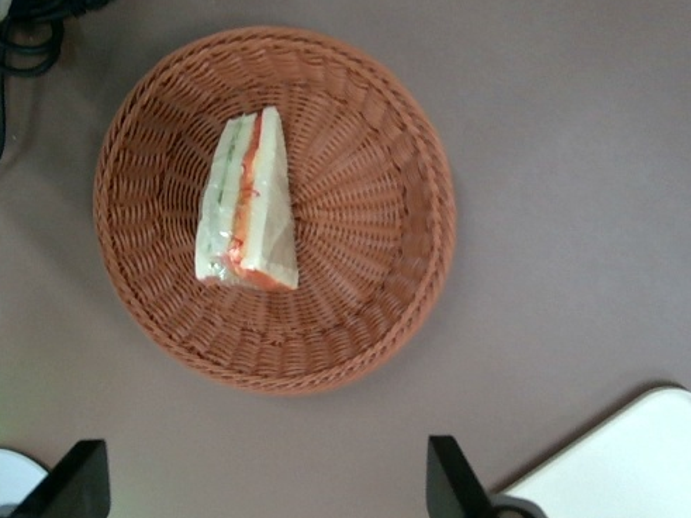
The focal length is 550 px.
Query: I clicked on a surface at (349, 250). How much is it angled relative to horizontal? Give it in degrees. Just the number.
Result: 5
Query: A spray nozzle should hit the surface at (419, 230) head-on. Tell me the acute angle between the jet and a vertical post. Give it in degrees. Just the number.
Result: 64
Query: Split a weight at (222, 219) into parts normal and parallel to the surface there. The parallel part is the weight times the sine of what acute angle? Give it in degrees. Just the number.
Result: 52
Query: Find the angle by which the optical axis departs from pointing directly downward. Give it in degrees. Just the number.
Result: 14
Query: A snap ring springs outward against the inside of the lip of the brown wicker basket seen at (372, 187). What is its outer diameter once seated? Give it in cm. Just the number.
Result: 27.1
